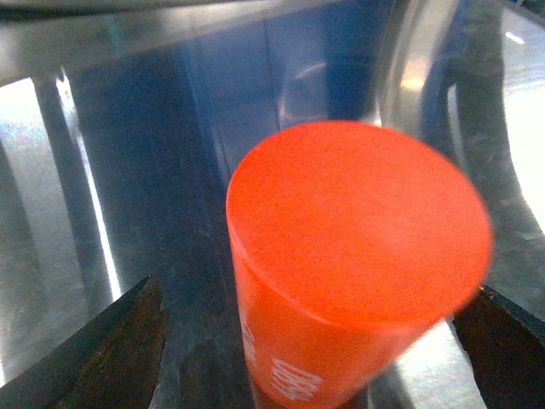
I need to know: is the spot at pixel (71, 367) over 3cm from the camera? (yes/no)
Yes

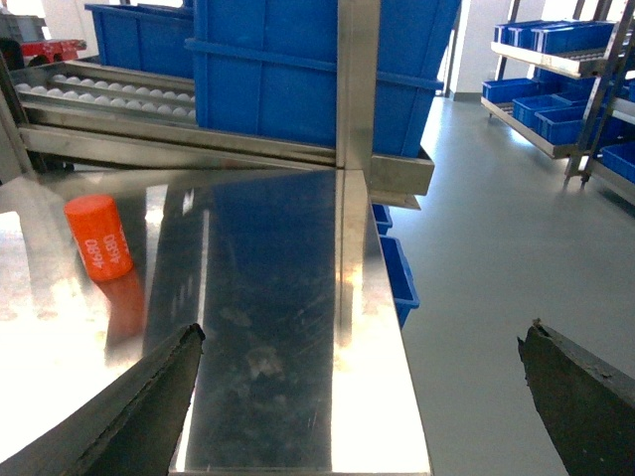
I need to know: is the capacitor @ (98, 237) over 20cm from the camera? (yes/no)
Yes

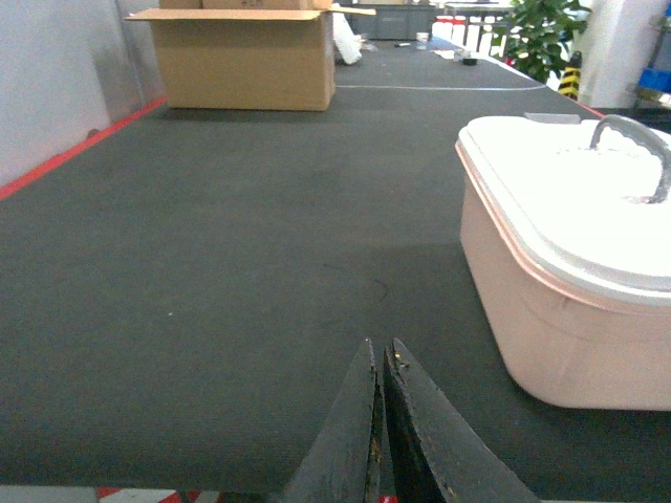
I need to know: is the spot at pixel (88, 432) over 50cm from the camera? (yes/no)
No

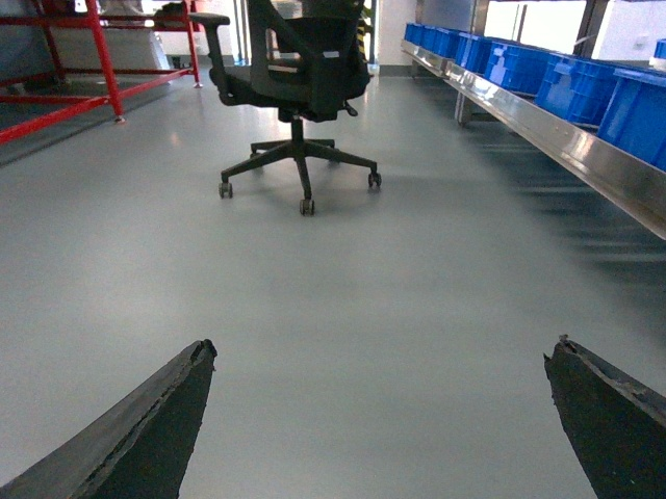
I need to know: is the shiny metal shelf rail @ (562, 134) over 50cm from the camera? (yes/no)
Yes

